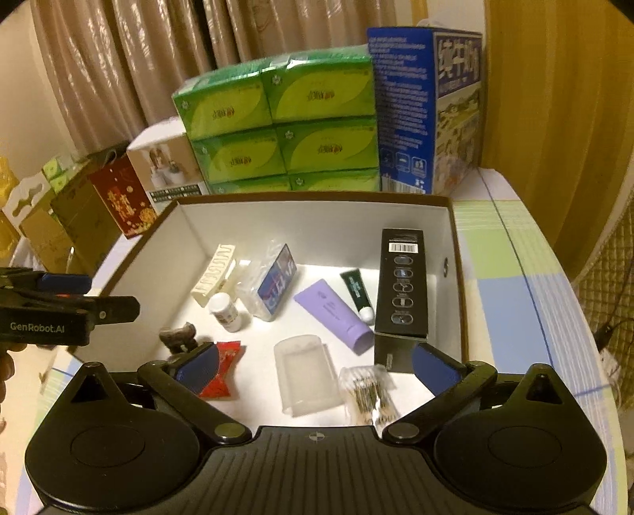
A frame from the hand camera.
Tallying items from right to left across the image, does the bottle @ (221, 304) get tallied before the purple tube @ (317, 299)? no
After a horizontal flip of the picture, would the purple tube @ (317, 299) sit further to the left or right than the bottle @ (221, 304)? left
